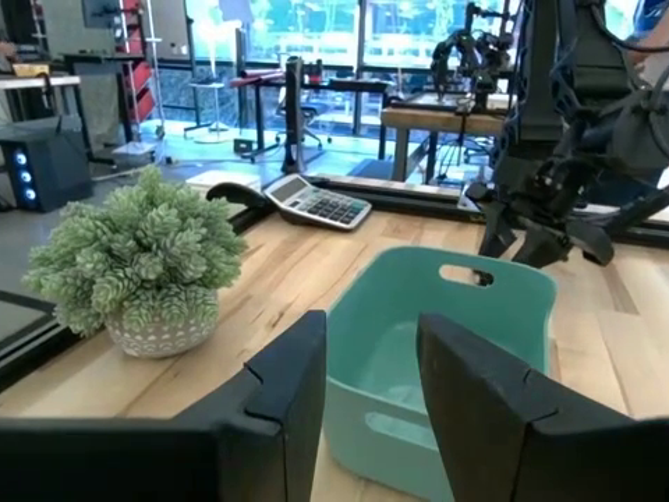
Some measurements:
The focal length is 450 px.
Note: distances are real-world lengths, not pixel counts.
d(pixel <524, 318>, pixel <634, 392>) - 10 centimeters.
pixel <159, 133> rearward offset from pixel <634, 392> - 421 centimeters.
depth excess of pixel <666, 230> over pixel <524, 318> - 28 centimeters.
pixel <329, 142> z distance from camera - 440 centimeters.
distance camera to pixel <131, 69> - 408 centimeters.
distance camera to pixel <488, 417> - 7 centimeters.
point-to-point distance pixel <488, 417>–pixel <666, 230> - 74 centimeters.
